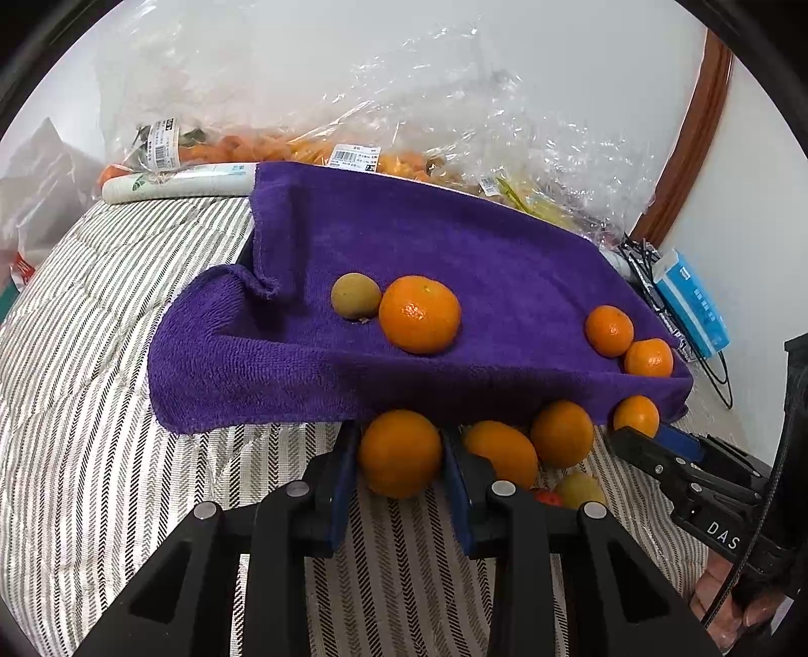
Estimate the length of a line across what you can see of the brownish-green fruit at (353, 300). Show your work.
Real span ≈ 2.4 cm
Opposite edges: (348, 320), (362, 274)
Span in pixels = √((362 − 348)² + (320 − 274)²) = 48 px
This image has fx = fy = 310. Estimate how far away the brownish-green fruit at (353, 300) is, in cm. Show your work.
Depth = focal length × real span ÷ span in pixels = 310 × 2.4 ÷ 48 = 15.5 cm
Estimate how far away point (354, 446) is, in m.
0.105
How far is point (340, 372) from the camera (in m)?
0.106
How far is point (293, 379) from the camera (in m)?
0.104
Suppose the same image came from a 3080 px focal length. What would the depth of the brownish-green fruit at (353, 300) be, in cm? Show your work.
Depth = focal length × real span ÷ span in pixels = 3080 × 2.4 ÷ 48 = 154.0 cm
